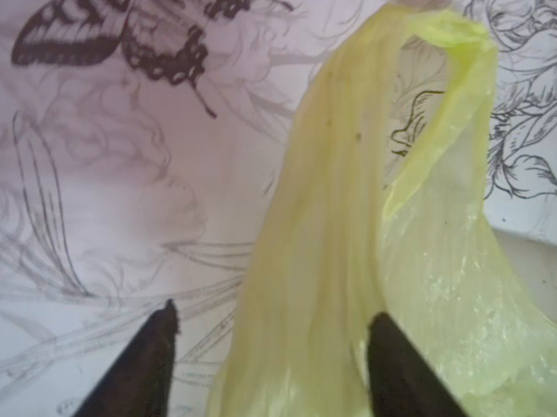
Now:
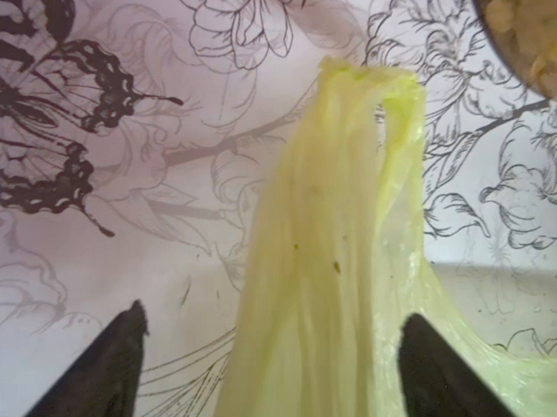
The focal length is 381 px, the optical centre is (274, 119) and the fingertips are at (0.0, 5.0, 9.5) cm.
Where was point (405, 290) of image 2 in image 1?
[458, 239]
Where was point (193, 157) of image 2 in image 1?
[295, 61]
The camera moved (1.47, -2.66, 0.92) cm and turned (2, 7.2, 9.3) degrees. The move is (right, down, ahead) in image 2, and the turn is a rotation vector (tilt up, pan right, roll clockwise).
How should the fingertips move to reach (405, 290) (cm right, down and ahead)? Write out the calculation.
In image 1: (458, 239)
Lens distortion: small
With the camera's turn undone = (458, 239) rotated by (-2, -7.2, -9.3) degrees = (421, 221)
Shift in y = 221 - 290 = -69 px
Pixels from centre = 221 - 119 = 102 px
Depth = (focal length * move down - pixels from centre * move ahead) / shift = (381 * (-2.66) - 102 * 0.92) / (-69) = (-1013.46 - 93.84) / (-69) = -1107.3 / (-69) = 16.0 cm
Right of the camera ~ 5.5 cm
Down from the camera ~ 6.7 cm
Offset = (right, down, depth) - fingertips = (5.5, 6.7, 16.0) - (0.0, 5.0, 9.5) = (5.5, 1.7, 6.5) cm
Between the fingers? no
